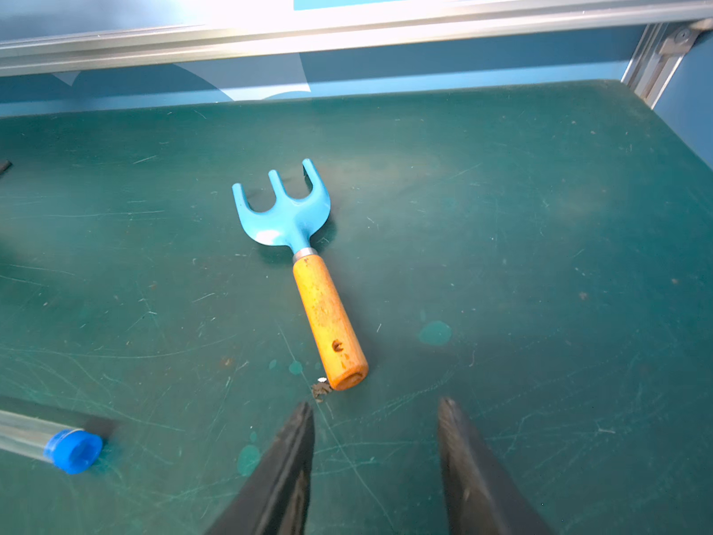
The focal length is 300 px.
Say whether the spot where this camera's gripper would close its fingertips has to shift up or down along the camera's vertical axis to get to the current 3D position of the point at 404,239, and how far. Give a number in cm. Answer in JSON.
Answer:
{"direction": "up", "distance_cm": 6.6}

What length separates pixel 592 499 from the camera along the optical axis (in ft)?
0.430

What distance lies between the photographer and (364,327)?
19.2cm

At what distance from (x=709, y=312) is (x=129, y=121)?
0.611 meters

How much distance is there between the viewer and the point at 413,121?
33.4cm

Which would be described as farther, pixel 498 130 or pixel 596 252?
pixel 498 130

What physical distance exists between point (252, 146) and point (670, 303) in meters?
0.382

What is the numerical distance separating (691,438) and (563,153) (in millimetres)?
226

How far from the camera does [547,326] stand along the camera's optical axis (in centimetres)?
17.8

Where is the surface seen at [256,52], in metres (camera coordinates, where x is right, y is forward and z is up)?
(-0.112, 0.332, 0.227)

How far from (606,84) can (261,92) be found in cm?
44.0

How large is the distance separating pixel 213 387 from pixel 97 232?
200mm

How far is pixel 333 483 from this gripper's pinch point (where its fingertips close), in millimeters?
71

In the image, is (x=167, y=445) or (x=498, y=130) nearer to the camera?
(x=167, y=445)

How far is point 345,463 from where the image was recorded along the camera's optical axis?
151mm

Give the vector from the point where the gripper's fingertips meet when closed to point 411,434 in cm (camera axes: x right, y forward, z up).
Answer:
(2.3, 5.7, -3.3)

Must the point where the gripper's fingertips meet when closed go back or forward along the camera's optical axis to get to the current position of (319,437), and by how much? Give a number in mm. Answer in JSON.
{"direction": "forward", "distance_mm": 61}

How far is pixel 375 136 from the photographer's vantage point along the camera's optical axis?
0.325 metres

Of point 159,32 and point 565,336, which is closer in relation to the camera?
point 565,336

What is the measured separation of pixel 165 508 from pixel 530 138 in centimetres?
37.6

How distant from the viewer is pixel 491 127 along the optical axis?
0.311 m

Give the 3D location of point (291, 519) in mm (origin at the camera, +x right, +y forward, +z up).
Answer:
(-15, 73, -53)

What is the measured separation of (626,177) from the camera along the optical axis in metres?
0.245

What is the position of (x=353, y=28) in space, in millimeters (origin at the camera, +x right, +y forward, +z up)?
(-3, 311, 241)

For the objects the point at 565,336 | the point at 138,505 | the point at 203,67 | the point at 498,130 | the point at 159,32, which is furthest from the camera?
the point at 203,67

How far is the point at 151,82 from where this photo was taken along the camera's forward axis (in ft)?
1.377

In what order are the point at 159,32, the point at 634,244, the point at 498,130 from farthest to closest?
1. the point at 159,32
2. the point at 498,130
3. the point at 634,244
